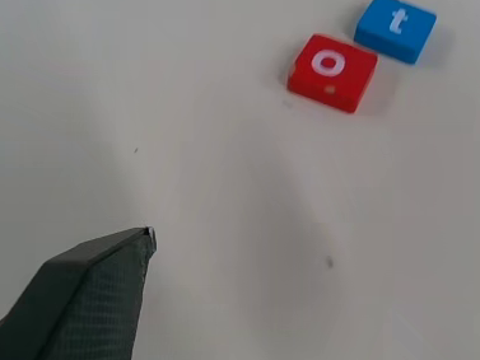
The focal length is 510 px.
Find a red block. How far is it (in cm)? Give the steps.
Position in the image: (331, 74)
Edges: (297, 59), (367, 85)
Span in pixels = sqrt((367 - 297)^2 + (85 - 59)^2) = 75 px
Physical span ≈ 3.2 cm
Distance from the camera = focal length * physical span / span in pixels = 510 * 3.2 / 75 = 21.8 cm
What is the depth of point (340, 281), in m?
0.17
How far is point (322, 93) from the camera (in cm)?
21.0
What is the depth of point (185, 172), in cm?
18.9
